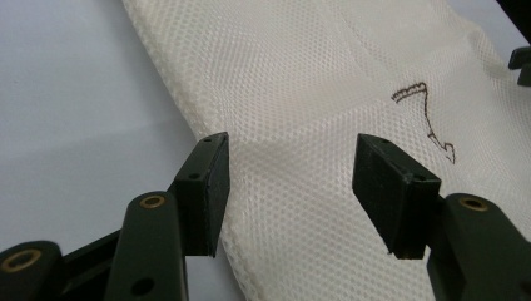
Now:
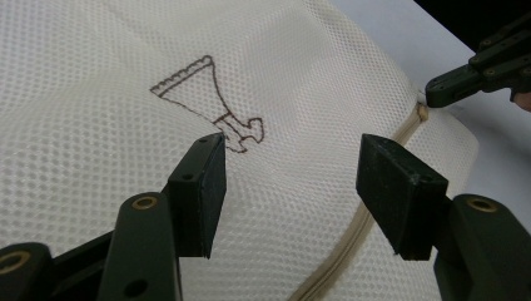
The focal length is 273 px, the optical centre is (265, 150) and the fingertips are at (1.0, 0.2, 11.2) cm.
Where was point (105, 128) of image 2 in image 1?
[374, 118]
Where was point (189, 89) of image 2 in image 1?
[408, 106]
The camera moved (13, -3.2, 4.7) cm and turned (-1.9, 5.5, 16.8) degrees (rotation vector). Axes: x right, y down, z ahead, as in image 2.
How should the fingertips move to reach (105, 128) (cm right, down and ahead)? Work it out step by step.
Match in image 1: (374, 118)
Lens distortion: small
Corrected for the turn = (374, 118) rotated by (1.9, -5.5, -16.8) degrees = (331, 84)
Disparity in x = 331 - 105 = 226 px
Pixels from centre = 331 - 265 = 66 px
Depth = (focal length * move right - pixels from centre * move ahead) / disparity = (273 * 13 - 66 * 4.7) / 226 = (3549 - 310.2) / 226 = 3238.8 / 226 = 14.3 cm
Right of the camera = (x - centre x) * depth / focal length = (105 - 265) * 14.3 / 273 = -8.4 cm
Down from the camera = (y - centre y) * depth / focal length = (128 - 150) * 14.3 / 273 = -1.2 cm
Offset = (right, down, depth) - fingertips = (-8.4, -1.2, 14.3) - (1.0, 0.2, 11.2) = (-9.4, -1.4, 3.1) cm
Between the fingers? no
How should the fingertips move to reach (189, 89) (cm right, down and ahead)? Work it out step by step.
Match in image 1: (408, 106)
Lens distortion: small
Corrected for the turn = (408, 106) rotated by (1.9, -5.5, -16.8) degrees = (358, 64)
Disparity in x = 358 - 189 = 169 px
Pixels from centre = 358 - 265 = 93 px
Depth = (focal length * move right - pixels from centre * move ahead) / disparity = (273 * 13 - 93 * 4.7) / 169 = (3549 - 437.1) / 169 = 3111.9 / 169 = 18.4 cm
Right of the camera = (x - centre x) * depth / focal length = (189 - 265) * 18.4 / 273 = -5.1 cm
Down from the camera = (y - centre y) * depth / focal length = (89 - 150) * 18.4 / 273 = -4.1 cm
Offset = (right, down, depth) - fingertips = (-5.1, -4.1, 18.4) - (1.0, 0.2, 11.2) = (-6.1, -4.3, 7.2) cm
Between the fingers? no
